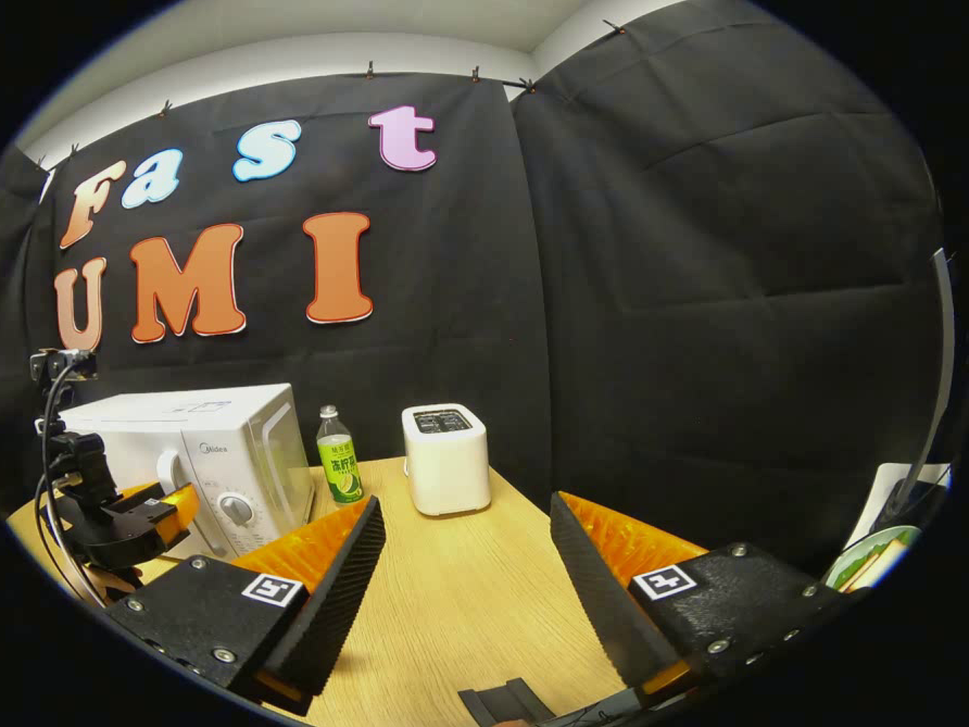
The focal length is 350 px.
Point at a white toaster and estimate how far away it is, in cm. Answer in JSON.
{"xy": [443, 458], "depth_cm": 48.7}
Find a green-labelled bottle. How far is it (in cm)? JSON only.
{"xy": [338, 466], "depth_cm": 52.2}
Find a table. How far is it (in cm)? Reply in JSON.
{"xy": [457, 610], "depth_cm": 27.1}
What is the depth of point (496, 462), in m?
1.006
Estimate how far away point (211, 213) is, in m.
0.701
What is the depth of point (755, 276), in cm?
46.6
